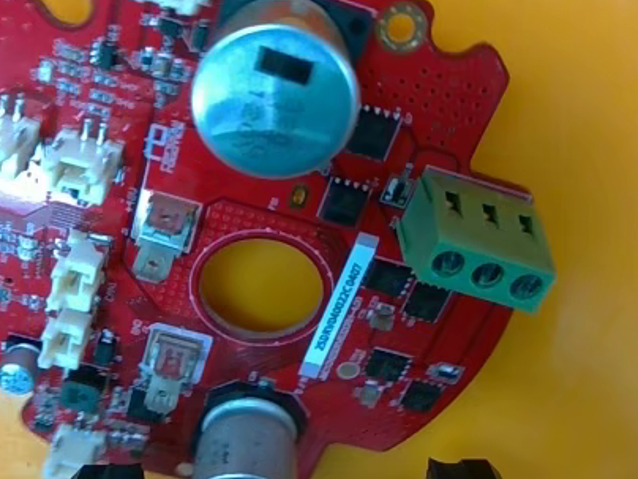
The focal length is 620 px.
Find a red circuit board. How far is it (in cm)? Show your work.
Location: (226, 218)
Edge pixels: (67, 22), (415, 434)
Apparent size = √((415 − 67)² + (434 − 22)²) = 539 px
Physical size ≈ 8.5 cm
Depth = focal length × physical size ÷ apparent size = 620 × 8.5 ÷ 539 = 9.8 cm
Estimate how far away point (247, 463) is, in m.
0.09
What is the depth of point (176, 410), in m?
0.10
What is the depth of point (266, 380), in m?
0.10
